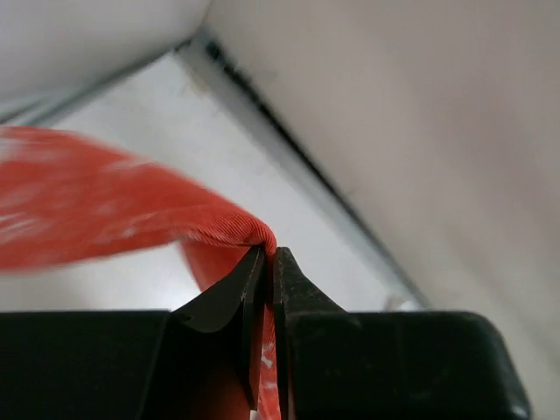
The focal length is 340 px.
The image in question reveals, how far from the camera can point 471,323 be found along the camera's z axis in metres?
0.032

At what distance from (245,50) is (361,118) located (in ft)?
0.632

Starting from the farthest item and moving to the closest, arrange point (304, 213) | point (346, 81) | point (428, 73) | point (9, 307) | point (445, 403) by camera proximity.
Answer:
point (304, 213)
point (346, 81)
point (428, 73)
point (9, 307)
point (445, 403)

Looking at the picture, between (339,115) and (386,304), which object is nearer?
(339,115)

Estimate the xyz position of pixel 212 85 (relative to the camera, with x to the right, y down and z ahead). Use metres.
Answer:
(-0.102, -0.188, 0.494)

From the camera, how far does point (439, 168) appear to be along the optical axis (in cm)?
44.9

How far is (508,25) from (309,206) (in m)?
0.326

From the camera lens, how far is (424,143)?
1.431ft

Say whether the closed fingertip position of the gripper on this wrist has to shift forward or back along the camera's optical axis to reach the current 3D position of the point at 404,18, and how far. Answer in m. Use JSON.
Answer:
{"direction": "forward", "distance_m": 0.199}

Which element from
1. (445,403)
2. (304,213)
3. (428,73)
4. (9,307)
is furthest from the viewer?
(304,213)

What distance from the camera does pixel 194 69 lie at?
0.484m

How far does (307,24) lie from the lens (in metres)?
0.409

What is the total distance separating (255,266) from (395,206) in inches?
18.38

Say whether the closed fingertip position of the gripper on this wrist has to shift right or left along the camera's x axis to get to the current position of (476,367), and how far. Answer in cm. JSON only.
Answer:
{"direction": "right", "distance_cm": 2.3}

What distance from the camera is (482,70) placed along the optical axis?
34.4 cm

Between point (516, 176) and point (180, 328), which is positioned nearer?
point (180, 328)

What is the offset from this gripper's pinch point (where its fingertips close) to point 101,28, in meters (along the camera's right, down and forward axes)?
(-0.175, -0.202, 0.187)

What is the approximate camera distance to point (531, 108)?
1.126ft

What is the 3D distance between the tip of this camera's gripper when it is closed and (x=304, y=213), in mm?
386

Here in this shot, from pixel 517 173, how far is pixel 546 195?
0.140 feet

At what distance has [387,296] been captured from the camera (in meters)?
0.591

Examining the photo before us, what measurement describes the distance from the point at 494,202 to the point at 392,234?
0.179 meters

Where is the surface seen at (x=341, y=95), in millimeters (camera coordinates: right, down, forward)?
(79, -158, 453)

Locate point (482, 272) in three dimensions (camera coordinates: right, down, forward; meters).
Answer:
(0.317, 0.091, 0.538)

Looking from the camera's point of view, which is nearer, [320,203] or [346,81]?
[346,81]

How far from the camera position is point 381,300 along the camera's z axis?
58.0cm

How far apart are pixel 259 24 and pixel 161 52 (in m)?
0.144
